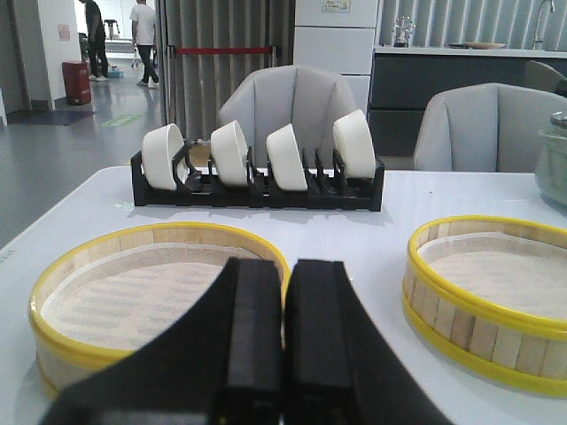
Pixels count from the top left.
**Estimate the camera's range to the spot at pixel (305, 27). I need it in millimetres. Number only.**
3036

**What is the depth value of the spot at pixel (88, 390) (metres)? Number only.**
0.063

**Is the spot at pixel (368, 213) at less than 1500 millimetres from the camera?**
yes

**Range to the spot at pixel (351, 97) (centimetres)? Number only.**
145.2

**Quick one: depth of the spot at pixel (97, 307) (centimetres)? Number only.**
40.2

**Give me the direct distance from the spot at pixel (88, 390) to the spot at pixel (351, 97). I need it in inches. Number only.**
57.2

